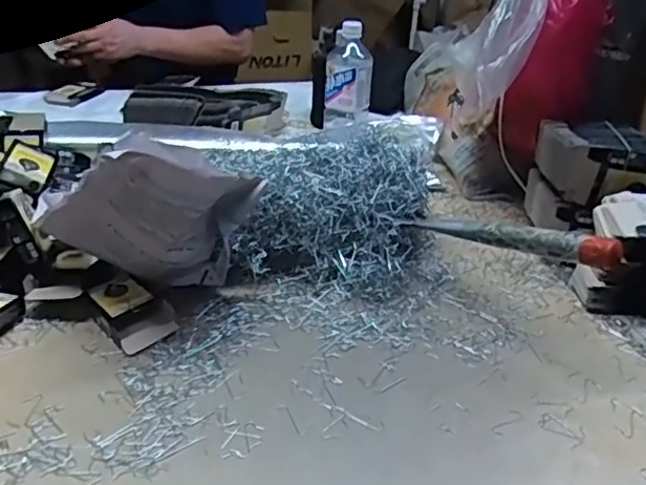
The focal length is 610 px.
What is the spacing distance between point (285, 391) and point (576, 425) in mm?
246

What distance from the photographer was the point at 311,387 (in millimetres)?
532

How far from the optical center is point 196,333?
591mm

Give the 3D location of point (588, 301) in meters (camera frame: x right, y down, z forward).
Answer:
(0.281, 0.063, 0.640)

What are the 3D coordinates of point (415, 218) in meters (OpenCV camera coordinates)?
(0.104, -0.026, 0.679)

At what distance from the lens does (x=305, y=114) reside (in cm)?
114.1

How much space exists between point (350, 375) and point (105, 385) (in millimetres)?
215

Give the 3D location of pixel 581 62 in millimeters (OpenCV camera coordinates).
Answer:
(317, -221, 743)

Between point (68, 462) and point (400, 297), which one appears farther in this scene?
point (400, 297)

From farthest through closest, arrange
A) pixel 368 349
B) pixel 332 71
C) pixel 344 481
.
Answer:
pixel 332 71, pixel 368 349, pixel 344 481

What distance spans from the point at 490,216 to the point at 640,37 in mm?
282

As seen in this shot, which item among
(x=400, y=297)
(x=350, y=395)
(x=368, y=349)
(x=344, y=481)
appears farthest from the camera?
(x=400, y=297)

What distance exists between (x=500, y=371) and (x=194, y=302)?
1.022ft

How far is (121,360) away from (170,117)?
1.711 feet

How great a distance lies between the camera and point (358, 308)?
63.6 centimetres

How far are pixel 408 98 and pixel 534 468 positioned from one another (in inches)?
31.52

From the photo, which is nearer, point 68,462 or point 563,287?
point 68,462

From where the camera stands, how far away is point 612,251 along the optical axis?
0.514 m

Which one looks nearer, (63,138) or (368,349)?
(368,349)

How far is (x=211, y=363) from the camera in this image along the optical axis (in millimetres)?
553

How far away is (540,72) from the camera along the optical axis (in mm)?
753

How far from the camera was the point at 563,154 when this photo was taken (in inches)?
27.27

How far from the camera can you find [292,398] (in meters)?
0.520
